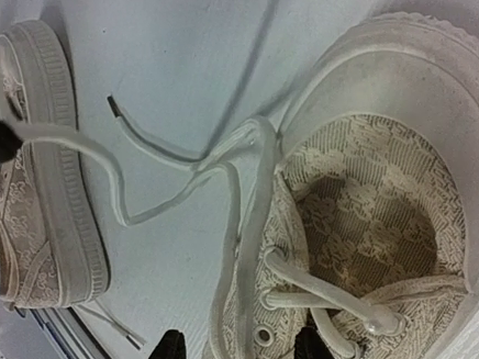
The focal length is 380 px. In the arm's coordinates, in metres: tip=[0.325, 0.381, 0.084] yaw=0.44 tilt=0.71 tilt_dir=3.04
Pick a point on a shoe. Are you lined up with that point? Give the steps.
Shoe: pixel (385, 227)
Where the gripper would land if it went straight down: (301, 298)
Gap right in the picture ~ 0.020 m
Gap up in the picture ~ 0.022 m
Picture right, in the arm's axes = (cos(yaw), sin(yaw)) = (cos(0.44), sin(0.44)) = (0.905, 0.426)
Picture up, in the arm's axes = (-sin(yaw), cos(yaw)) = (-0.426, 0.905)
Move = gap right * picture right + gap up * picture up = 0.020 * (0.905, 0.426) + 0.022 * (-0.426, 0.905) = (0.009, 0.028) m
New position = tip + move = (0.325, 0.381) + (0.009, 0.028) = (0.334, 0.409) m
Distance to move = sqrt(0.009**2 + 0.028**2) = 0.029 m
Lined up (within 0.02 m)? 0.029 >= 0.02, so no
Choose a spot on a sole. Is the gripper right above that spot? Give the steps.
Sole: pixel (31, 41)
Where the gripper would land if it went straight down: (301, 298)
Gap right in the picture ~ -0.255 m
Gap up in the picture ~ 0.121 m
Picture right, in the arm's axes = (cos(yaw), sin(yaw)) = (cos(0.44), sin(0.44)) = (0.905, 0.426)
Picture up, in the arm's axes = (-sin(yaw), cos(yaw)) = (-0.426, 0.905)
Move = gap right * picture right + gap up * picture up = -0.255 * (0.905, 0.426) + 0.121 * (-0.426, 0.905) = (-0.282, 0.001) m
New position = tip + move = (0.325, 0.381) + (-0.282, 0.001) = (0.043, 0.382) m
Distance to move = sqrt((-0.282)**2 + 0.001**2) = 0.282 m
Lined up (within 0.02 m)? 0.282 >= 0.02, so no
